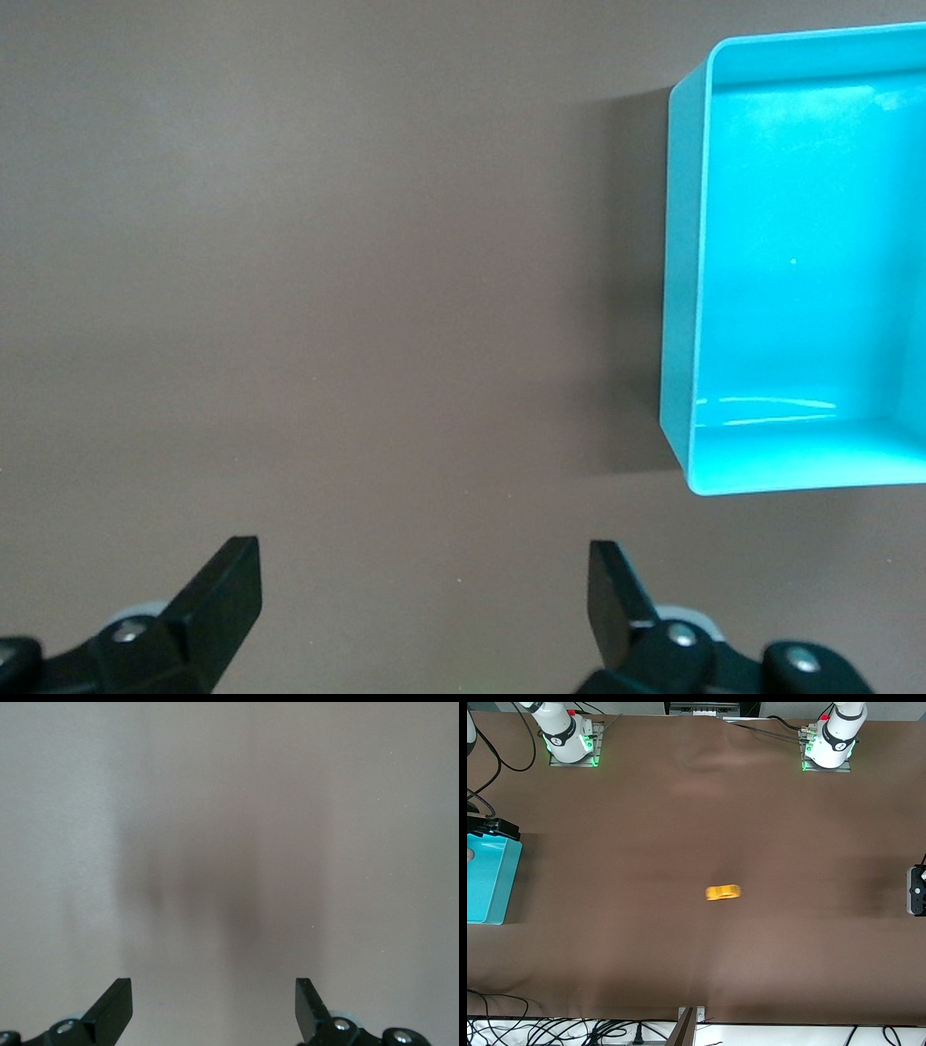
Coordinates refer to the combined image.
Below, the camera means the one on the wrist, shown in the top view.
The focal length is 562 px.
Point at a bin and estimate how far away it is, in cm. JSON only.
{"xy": [679, 290], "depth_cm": 45.0}
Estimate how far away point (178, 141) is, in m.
0.460
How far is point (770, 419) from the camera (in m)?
0.518
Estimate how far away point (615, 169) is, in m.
0.463
